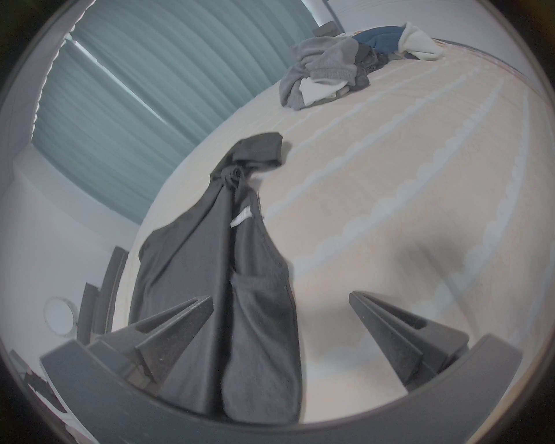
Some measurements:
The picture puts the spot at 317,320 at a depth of 9.1 cm.
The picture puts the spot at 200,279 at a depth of 17.1 cm.
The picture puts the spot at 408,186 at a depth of 9.6 cm.
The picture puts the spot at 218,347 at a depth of 10.7 cm.
